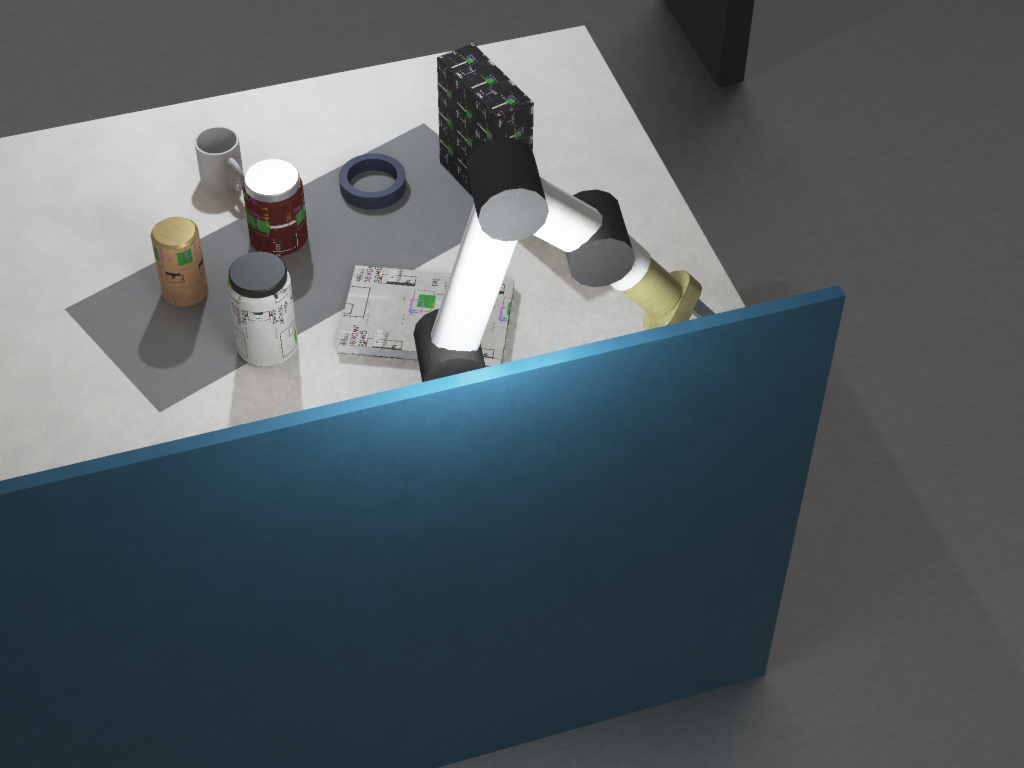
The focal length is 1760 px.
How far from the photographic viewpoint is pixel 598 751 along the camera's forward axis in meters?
2.77

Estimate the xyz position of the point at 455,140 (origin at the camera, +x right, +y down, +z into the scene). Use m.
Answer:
(-0.085, -0.365, 2.646)

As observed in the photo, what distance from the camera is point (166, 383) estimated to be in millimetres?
2424

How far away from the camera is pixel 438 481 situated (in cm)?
222.5

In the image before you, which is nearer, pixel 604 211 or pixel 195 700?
pixel 604 211

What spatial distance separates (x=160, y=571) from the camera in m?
2.18

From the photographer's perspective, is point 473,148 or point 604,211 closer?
point 604,211

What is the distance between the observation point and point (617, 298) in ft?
8.34

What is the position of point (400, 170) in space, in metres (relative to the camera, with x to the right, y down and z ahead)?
(-0.170, -0.325, 2.684)

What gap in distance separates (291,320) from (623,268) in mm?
514

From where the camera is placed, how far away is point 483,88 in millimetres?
2532

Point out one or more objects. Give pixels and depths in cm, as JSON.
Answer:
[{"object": "jar", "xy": [262, 309], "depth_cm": 235.5}, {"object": "box", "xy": [477, 108], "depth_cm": 253.3}]

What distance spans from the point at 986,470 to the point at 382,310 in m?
1.25

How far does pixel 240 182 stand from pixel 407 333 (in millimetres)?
384

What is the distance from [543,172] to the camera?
2.72 metres

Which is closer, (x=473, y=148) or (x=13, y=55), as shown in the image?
(x=473, y=148)

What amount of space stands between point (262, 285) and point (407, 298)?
9.81 inches

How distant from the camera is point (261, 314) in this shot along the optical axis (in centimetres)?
236.1
